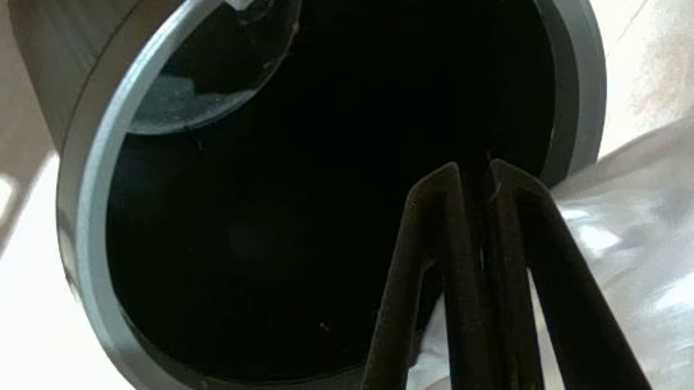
spatial distance the point at column 0, row 161 to the point at column 30, row 388 (millimeters): 198
Euclidean the point at column 208, row 188–the point at column 123, row 76 (millimeters): 290
point-to-point distance the point at column 226, row 55–the point at column 520, row 122 (millimeters): 252
depth reading for the point at column 191, row 330 (millimeters): 402
farther one between the point at column 208, row 188 and the point at column 123, row 76: point at column 208, row 188
